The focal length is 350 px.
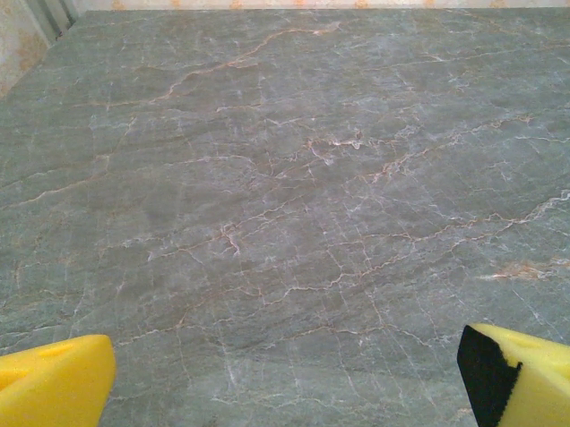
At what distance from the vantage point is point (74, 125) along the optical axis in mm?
274

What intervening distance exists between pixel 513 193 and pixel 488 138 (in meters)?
0.051

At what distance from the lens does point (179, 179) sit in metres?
0.233

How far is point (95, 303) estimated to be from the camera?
0.593 feet

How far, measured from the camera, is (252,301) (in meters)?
0.178

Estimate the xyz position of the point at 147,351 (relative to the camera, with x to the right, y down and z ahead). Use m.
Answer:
(-0.065, 0.065, 0.165)

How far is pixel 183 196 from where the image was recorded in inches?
8.80

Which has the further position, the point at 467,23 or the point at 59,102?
the point at 467,23

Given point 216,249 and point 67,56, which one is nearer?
point 216,249

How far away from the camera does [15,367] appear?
72mm

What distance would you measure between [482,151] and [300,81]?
5.95 inches

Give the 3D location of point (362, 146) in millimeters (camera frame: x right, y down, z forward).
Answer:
(54, -47, 245)

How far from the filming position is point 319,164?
236 mm

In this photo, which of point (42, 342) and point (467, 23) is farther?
point (467, 23)

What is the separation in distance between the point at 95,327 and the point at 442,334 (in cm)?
16.8

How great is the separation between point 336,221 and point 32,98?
285mm

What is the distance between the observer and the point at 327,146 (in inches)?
9.70

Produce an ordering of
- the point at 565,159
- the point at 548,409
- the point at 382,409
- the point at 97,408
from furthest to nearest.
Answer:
1. the point at 565,159
2. the point at 382,409
3. the point at 97,408
4. the point at 548,409

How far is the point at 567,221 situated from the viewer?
200 mm

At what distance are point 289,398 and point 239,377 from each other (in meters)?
0.024

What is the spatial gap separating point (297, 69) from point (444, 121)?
0.132 meters

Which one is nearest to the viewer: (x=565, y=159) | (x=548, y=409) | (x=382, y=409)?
(x=548, y=409)

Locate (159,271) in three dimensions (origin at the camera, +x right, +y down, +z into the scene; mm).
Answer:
(-69, 32, 191)
